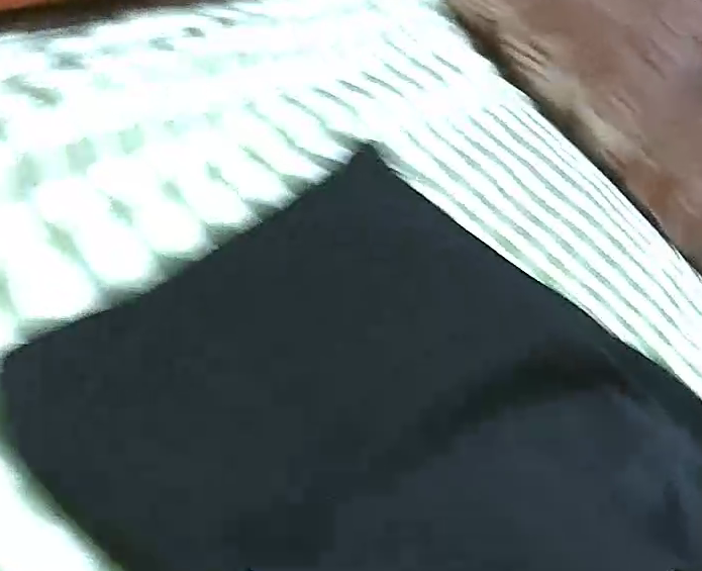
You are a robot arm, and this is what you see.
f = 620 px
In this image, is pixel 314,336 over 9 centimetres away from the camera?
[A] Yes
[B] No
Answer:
A
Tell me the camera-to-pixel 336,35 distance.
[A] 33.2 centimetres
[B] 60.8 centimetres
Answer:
A
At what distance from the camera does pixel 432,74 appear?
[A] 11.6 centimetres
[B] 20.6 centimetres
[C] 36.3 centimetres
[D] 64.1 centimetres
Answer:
C
